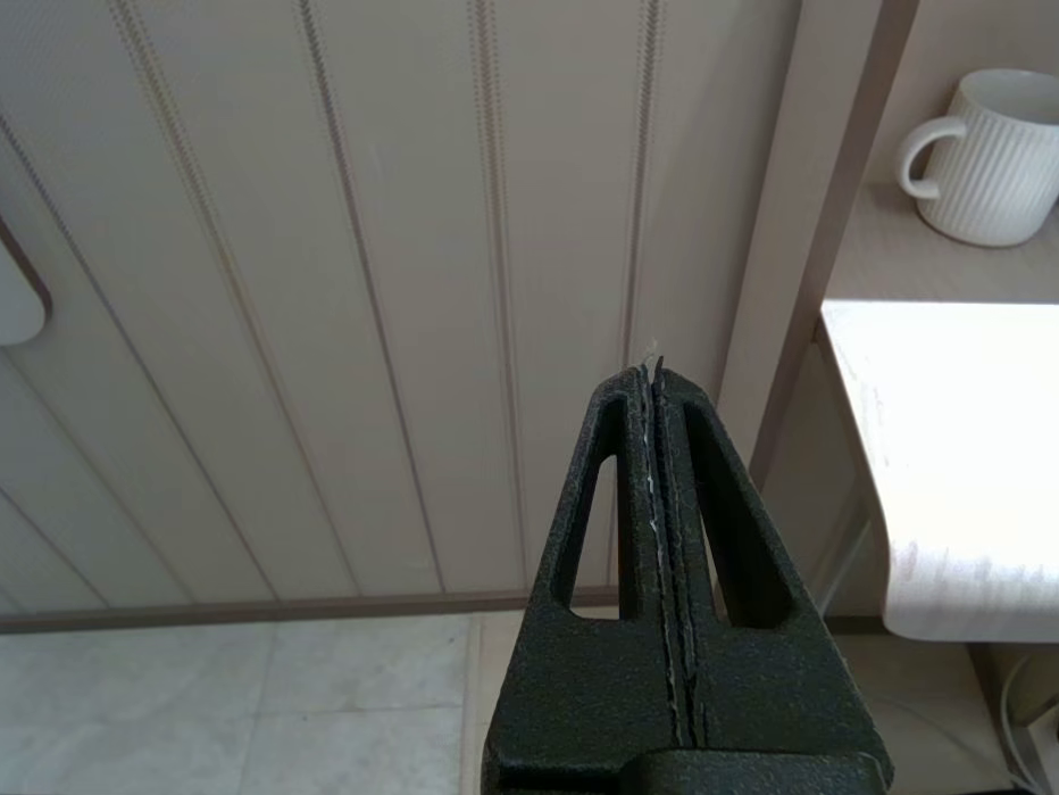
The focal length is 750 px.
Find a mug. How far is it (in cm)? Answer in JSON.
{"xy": [968, 183], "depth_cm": 51.6}
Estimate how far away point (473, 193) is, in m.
0.634
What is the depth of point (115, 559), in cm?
99.6
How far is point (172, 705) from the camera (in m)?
1.036
